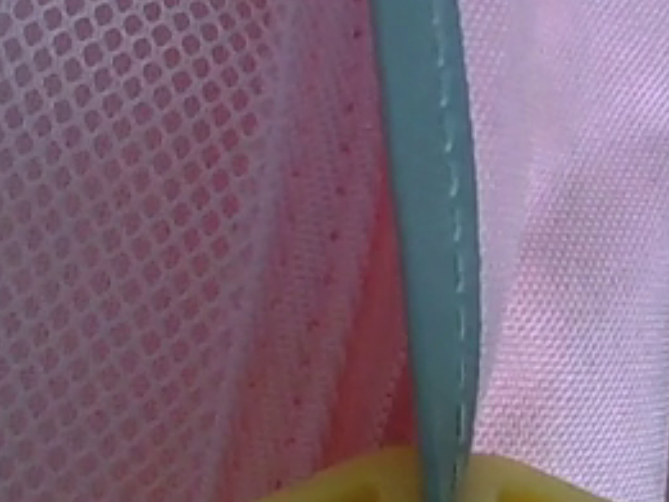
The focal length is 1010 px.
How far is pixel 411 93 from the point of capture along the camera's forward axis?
0.275ft

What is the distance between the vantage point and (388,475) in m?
0.087

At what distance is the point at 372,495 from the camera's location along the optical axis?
0.084 m

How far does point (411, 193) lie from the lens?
83 millimetres
